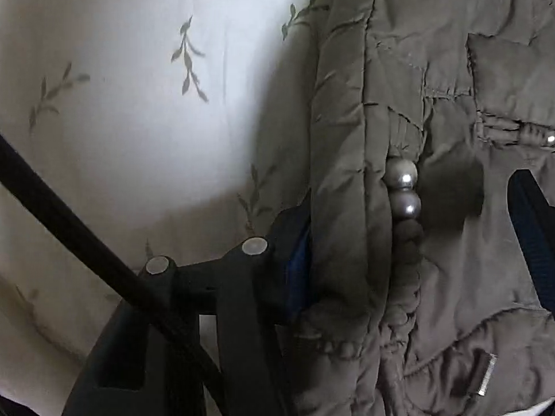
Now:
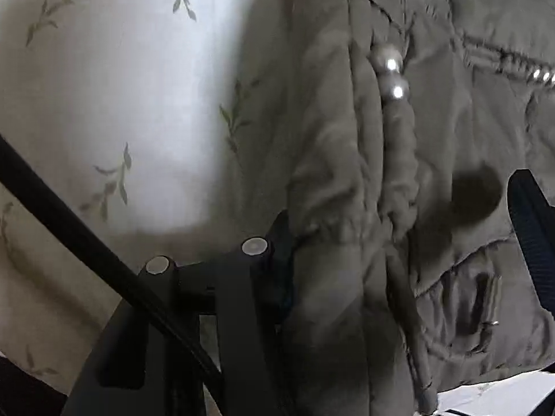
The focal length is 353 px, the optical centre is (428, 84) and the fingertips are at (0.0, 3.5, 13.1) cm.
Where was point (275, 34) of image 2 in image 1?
[291, 115]
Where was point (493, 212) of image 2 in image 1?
[499, 282]
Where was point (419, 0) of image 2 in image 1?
[441, 83]
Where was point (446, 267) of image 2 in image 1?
[448, 343]
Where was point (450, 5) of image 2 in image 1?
[473, 78]
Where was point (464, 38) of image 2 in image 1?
[483, 114]
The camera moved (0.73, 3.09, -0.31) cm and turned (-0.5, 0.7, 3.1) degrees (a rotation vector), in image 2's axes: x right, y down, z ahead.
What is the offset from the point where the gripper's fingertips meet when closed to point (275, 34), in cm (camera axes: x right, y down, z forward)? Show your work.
Same point in image 1: (291, 115)
Lens distortion: large, but it mostly cancels out here
Corrected for the turn = (291, 115) rotated by (0.5, -0.7, -3.1) degrees = (288, 120)
Shift in y = 120 - 34 = 86 px
Pixels from centre = 120 - 84 = 36 px
Depth = (focal length * move down - pixels from centre * move ahead) / shift = (353 * 3.09 - 36 * (-0.31)) / 86 = (1090.77 - (-11.16)) / 86 = 1101.93 / 86 = 12.8 cm
Right of the camera ~ -6.0 cm
Down from the camera ~ -1.9 cm
From the fingertips = (right, down, depth) - fingertips = (-6.0, -1.9, 12.8) - (0.0, 3.5, 13.1) = (-6.0, -5.4, -0.3) cm
Between the fingers? no
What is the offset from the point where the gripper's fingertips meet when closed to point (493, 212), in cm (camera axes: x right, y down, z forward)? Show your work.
Same point in image 1: (499, 282)
Lens distortion: too large to triangulate
Depth ~ 12.6 cm
Right of the camera ~ 2.5 cm
Down from the camera ~ 4.9 cm
From the fingertips = (right, down, depth) - fingertips = (2.5, 4.9, 12.6) - (0.0, 3.5, 13.1) = (2.5, 1.4, -0.5) cm
Between the fingers? maybe
